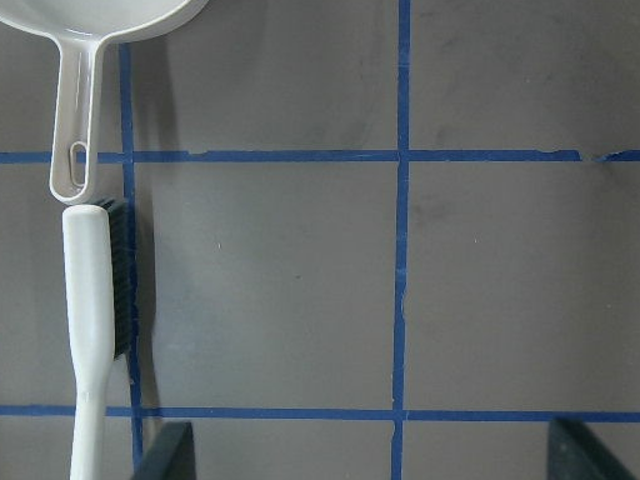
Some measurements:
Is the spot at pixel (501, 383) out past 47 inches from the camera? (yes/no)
no
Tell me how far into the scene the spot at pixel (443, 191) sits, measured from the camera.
Roughly 19.9 inches.
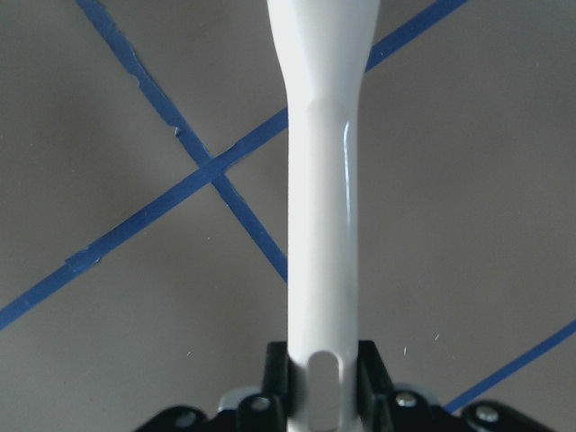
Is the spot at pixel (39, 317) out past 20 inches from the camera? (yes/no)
no
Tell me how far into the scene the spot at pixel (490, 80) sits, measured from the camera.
Roughly 10.0 inches.
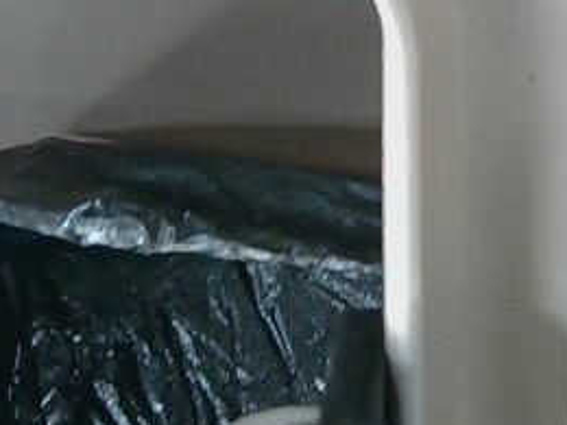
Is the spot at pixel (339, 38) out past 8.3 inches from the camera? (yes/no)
yes
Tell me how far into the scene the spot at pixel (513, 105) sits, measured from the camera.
Roughly 5.4 inches.
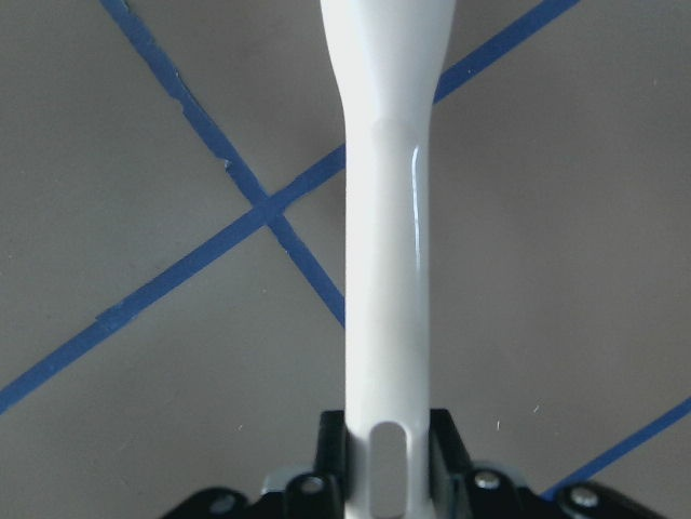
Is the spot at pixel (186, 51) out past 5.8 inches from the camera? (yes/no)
yes
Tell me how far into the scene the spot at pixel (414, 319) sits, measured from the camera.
Roughly 5.4 inches.
